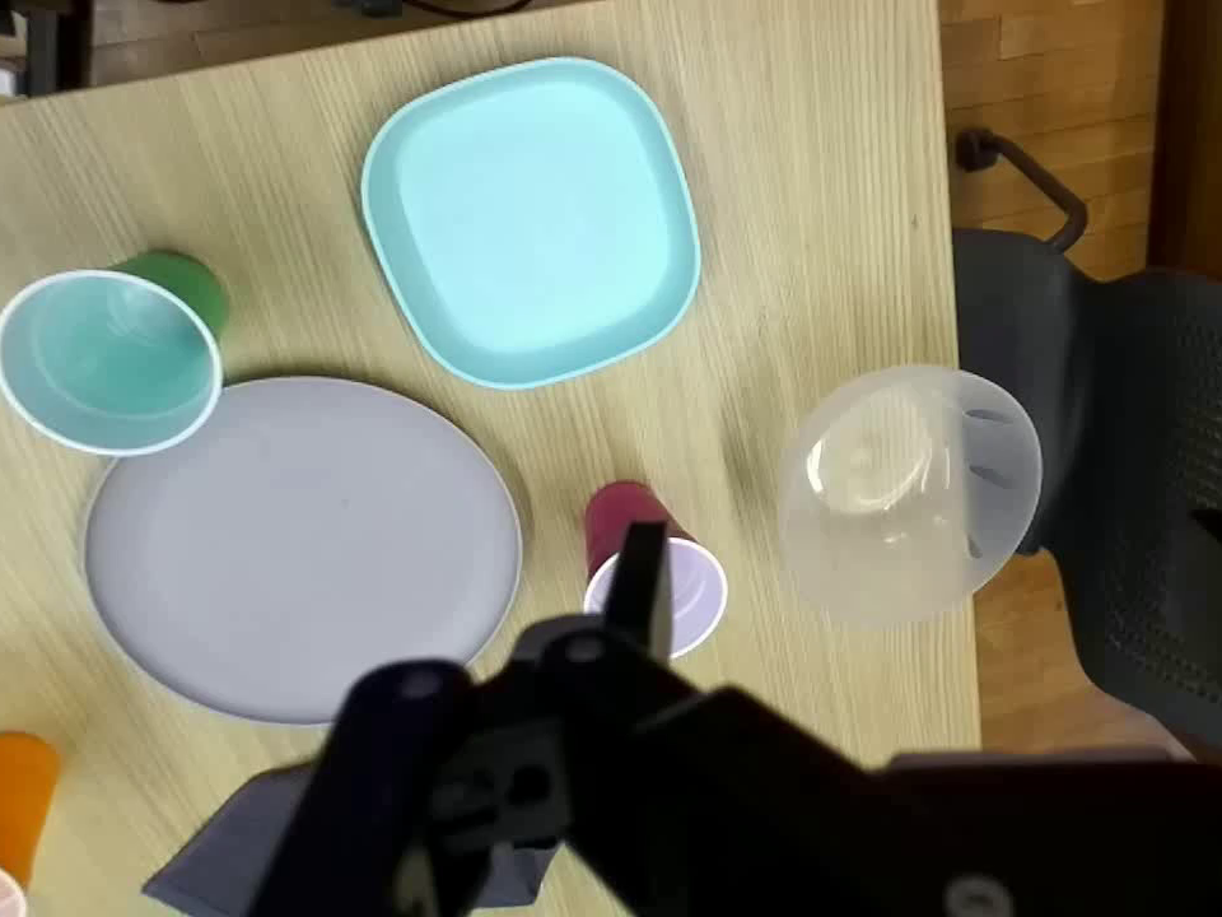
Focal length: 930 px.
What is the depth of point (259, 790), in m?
0.700
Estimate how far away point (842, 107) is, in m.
0.611
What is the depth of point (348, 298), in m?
0.576
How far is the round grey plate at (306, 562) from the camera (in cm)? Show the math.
Physical span ≈ 27.0 cm
Opposite edges: (108, 630), (490, 461)
Span in the image = √((490 − 108)² + (630 − 461)²) = 418 px
Depth = focal length × physical span / span in the image = 930 × 27.0 / 418 = 60.1 cm
